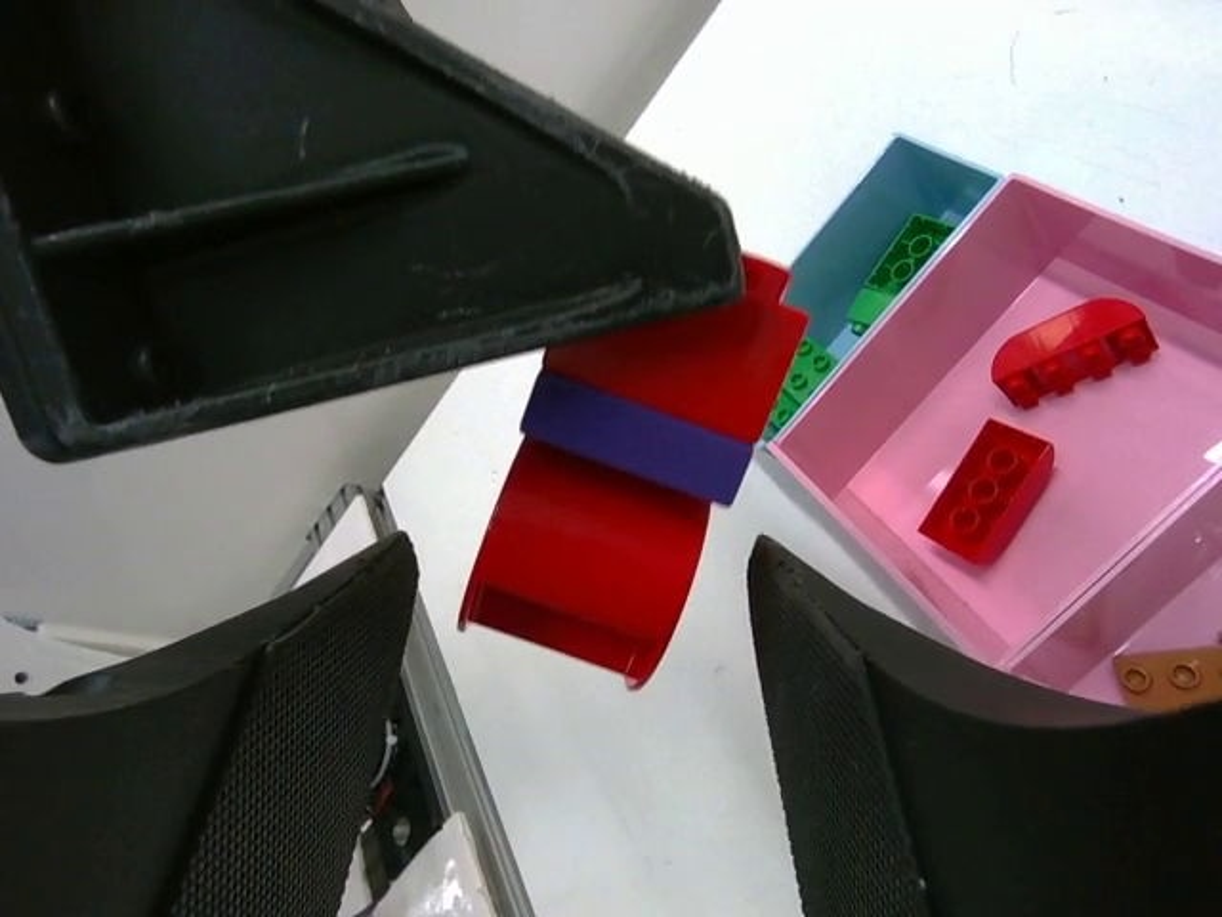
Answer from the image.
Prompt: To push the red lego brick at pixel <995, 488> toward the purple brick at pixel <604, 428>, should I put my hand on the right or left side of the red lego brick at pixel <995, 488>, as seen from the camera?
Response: right

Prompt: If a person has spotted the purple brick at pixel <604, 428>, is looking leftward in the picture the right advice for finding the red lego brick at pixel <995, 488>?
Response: no

